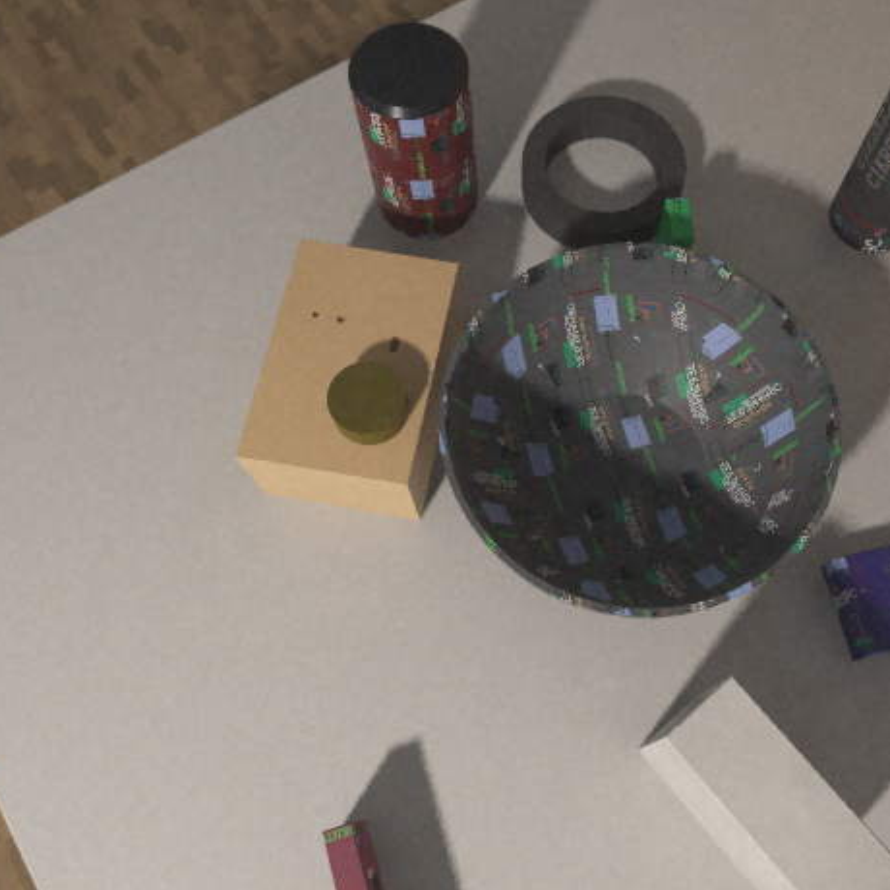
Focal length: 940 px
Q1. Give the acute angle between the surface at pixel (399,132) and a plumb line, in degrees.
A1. 0

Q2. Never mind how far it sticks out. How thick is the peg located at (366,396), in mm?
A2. 41

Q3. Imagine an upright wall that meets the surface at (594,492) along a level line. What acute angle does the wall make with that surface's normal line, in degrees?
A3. 0

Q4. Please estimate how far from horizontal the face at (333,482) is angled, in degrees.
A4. 89

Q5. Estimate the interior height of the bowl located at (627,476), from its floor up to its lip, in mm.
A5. 81

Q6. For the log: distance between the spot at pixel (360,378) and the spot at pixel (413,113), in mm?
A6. 144

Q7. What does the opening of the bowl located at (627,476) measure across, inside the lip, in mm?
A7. 199

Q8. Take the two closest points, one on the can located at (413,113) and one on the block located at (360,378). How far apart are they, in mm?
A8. 48

